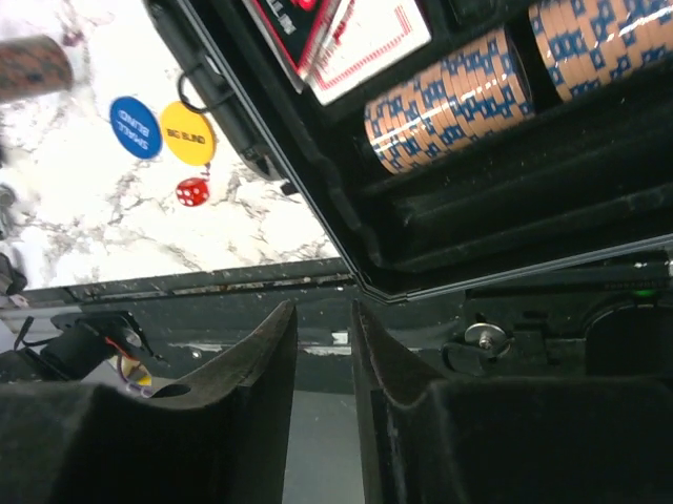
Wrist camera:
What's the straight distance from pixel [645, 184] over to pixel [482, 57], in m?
0.088
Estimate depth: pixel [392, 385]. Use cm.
7.2
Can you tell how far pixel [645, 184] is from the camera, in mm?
173
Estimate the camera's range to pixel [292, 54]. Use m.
0.200
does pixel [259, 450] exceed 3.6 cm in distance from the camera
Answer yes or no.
yes
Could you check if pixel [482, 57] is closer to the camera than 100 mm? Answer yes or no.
no
